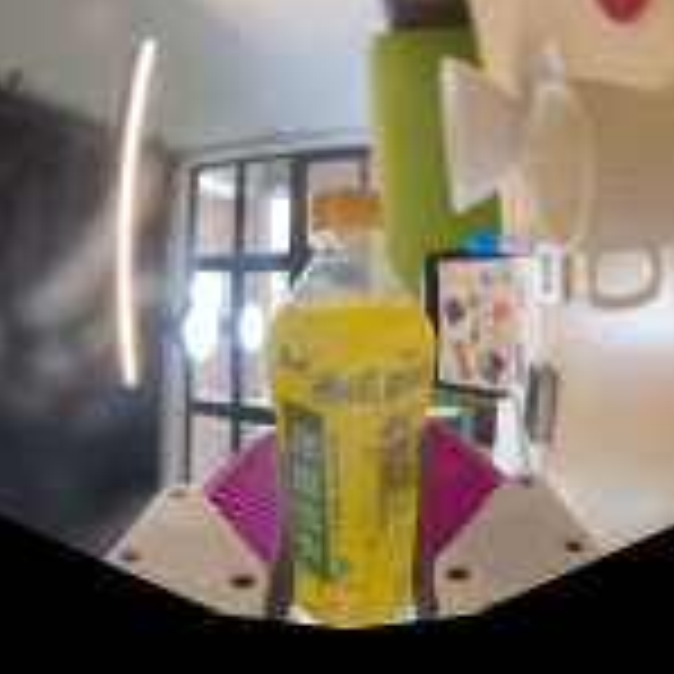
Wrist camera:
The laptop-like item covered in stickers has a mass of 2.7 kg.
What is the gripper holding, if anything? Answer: A yellow drink bottle
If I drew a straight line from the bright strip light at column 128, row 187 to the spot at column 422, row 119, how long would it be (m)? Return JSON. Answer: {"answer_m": 1.03}
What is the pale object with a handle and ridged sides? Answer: A mug
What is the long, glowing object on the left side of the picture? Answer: A strip light
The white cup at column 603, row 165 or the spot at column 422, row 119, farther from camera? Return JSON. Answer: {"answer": "spot at column 422, row 119"}
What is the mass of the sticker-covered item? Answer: 2.7 kg
